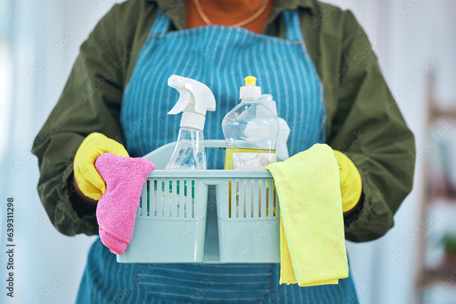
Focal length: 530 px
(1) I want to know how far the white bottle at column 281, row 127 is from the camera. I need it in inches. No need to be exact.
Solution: 41
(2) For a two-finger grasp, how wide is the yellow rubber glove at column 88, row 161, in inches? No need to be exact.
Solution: 4
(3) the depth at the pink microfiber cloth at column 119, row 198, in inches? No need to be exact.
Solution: 31
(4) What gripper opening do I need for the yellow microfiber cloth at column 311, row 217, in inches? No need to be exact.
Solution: 4
